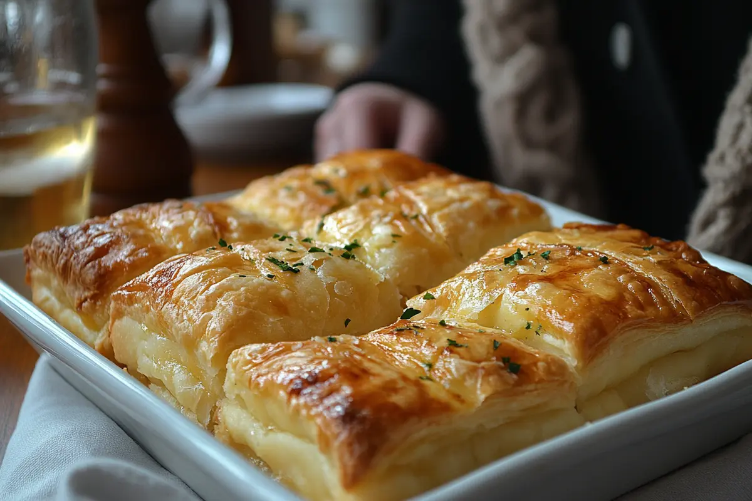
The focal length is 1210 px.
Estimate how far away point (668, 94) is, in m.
0.59
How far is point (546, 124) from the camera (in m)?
0.61
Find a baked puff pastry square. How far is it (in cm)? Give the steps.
Position in the image: (238, 312)
Edges: (114, 346), (378, 273)
Apparent size = sqrt((378 - 114)^2 + (346 - 273)^2) = 274 px
Real size: about 8.5 cm
Distance = focal length * real size / apparent size = 1210 * 8.5 / 274 = 37.5 cm
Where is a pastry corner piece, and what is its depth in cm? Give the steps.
Position in the image: (120, 256)
Edges: (32, 294), (251, 215)
Apparent size = sqrt((251 - 32)^2 + (294 - 215)^2) = 233 px
Real size: about 8.0 cm
Distance = focal length * real size / apparent size = 1210 * 8.0 / 233 = 41.5 cm
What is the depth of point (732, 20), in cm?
56.7
